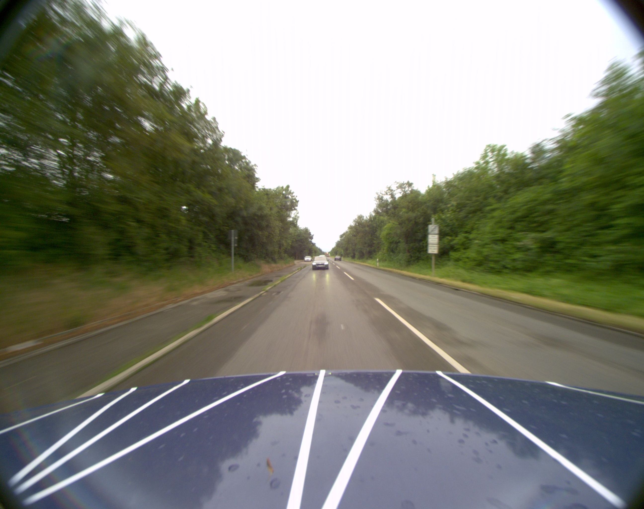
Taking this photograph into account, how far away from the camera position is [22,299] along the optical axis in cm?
478

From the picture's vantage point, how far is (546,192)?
11.8 metres

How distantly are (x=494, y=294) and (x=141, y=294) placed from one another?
1197 centimetres

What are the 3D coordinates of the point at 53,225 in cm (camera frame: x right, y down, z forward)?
(-775, -91, 649)

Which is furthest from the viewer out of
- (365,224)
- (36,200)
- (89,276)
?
(365,224)

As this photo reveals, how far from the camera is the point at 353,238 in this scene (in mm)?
56900

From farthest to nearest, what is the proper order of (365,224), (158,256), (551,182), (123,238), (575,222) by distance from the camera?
(365,224) → (551,182) → (575,222) → (158,256) → (123,238)

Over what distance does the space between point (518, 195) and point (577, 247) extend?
4.53m

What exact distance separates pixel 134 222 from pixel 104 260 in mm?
2464

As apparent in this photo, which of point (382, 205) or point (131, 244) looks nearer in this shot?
point (131, 244)

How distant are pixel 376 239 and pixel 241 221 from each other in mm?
29728

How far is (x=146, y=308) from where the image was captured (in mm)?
6441

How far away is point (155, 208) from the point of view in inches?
359

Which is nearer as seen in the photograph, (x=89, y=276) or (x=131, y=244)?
(x=89, y=276)

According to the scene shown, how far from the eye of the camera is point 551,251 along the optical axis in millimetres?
10769

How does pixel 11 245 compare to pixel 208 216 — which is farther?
pixel 208 216

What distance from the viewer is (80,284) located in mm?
5935

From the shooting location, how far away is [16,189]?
497cm

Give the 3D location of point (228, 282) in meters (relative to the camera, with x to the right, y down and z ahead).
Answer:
(-4.94, 1.35, 11.85)

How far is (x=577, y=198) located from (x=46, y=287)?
63.9 feet

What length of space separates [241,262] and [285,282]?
6.20 metres

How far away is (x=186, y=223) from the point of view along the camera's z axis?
10667mm

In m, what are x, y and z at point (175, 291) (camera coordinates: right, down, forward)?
(-5.29, 1.25, 8.11)
